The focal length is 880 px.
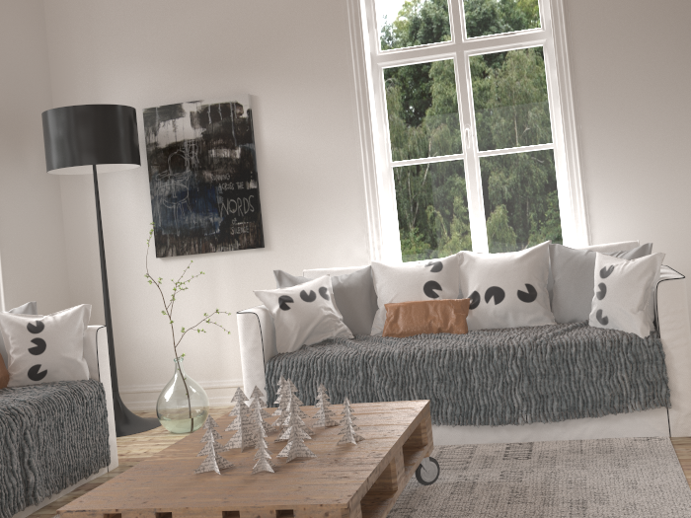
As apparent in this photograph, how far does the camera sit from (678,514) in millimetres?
2643

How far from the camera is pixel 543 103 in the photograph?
16.1 feet

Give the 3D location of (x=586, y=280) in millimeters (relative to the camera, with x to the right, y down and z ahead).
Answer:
(1093, 98, 3944)

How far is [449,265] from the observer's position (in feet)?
14.0

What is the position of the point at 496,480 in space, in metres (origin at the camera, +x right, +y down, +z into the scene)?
(0.54, 0.80, 3.19)

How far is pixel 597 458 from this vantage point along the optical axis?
3.33 m

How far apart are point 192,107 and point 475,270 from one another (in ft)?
6.79

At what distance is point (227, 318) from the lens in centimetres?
524

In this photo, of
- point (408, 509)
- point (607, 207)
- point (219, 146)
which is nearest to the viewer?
point (408, 509)

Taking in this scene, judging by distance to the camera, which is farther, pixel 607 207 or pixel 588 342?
pixel 607 207

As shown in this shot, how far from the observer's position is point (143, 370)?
540cm

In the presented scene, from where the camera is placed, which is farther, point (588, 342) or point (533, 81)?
point (533, 81)

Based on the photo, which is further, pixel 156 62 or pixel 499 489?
pixel 156 62

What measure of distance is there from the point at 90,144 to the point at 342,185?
1.39 meters

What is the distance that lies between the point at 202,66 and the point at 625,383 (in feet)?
10.1

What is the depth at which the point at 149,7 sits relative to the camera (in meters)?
5.27

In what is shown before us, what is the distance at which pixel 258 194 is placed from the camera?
5125 mm

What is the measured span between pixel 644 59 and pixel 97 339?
10.1ft

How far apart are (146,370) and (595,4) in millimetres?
3361

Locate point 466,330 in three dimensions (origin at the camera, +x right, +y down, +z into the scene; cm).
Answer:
(55, 32, 399)

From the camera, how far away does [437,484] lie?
10.5ft

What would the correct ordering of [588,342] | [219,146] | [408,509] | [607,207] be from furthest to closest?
[219,146] > [607,207] > [588,342] > [408,509]

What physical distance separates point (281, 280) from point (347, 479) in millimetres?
2049
